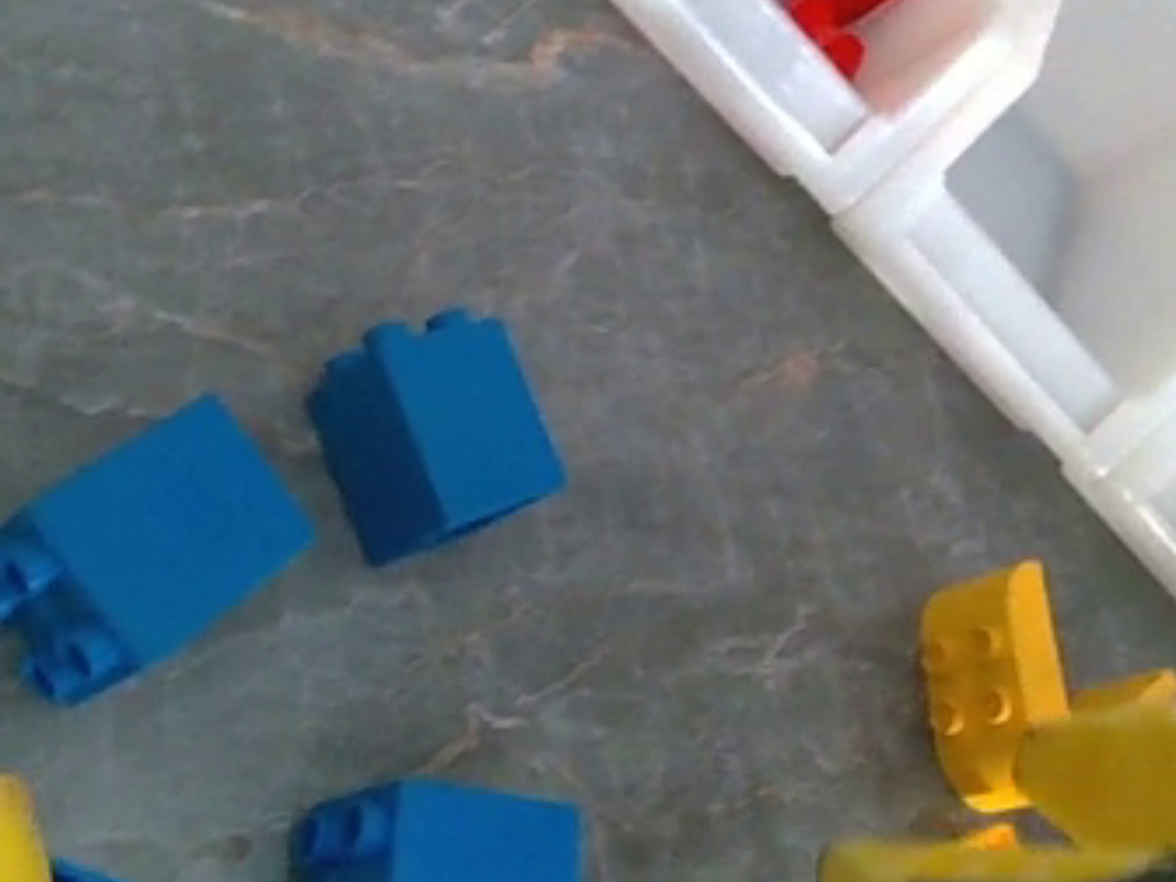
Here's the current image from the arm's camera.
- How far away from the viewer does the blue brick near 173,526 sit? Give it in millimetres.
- The blue brick near 173,526 sits about 224 millimetres away.
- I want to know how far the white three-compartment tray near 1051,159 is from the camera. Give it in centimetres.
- 54.8 centimetres, roughly.
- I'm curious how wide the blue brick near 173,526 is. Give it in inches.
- The blue brick near 173,526: about 1.2 inches.
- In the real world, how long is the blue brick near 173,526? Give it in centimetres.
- Around 4.7 centimetres long.
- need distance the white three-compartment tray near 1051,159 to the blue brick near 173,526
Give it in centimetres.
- It's about 40.9 centimetres.
